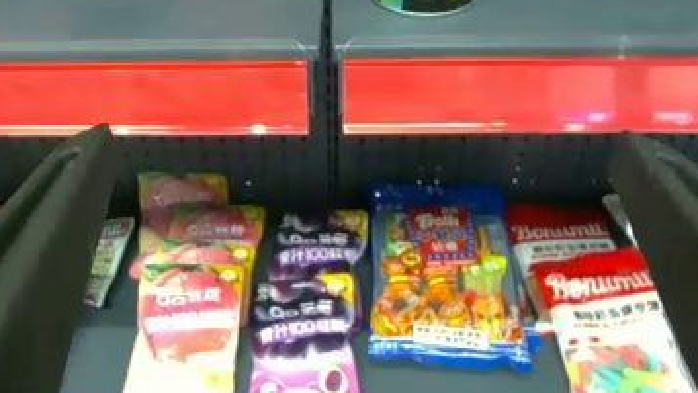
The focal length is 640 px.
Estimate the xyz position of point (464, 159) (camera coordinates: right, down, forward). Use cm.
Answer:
(14.0, -4.5, 78.8)

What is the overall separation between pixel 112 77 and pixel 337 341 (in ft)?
1.318

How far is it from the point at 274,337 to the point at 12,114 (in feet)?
1.259

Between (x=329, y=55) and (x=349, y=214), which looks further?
(x=349, y=214)

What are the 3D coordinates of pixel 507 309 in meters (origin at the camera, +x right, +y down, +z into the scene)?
(0.162, 0.117, 0.672)

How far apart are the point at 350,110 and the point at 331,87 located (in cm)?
2.1

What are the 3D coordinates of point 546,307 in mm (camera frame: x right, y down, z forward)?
(205, 116, 680)

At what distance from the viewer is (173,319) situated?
651 millimetres

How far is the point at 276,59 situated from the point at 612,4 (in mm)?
199

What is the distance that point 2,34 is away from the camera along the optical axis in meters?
0.343

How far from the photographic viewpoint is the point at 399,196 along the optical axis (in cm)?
77.6

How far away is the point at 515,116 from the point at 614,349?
0.406 metres

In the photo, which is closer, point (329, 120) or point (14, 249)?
point (14, 249)

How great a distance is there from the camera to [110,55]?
32.9 cm

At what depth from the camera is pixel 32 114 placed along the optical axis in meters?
0.339

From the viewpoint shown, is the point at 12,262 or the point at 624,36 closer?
the point at 12,262

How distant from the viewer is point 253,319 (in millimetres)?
677

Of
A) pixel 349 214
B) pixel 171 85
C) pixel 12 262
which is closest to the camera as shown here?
pixel 12 262

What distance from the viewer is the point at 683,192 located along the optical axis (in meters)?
0.111

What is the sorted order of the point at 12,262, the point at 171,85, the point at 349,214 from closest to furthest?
the point at 12,262 → the point at 171,85 → the point at 349,214

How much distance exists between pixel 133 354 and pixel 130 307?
7.3 centimetres

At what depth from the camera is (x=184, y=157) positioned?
0.776 metres

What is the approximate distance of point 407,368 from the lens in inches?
25.44
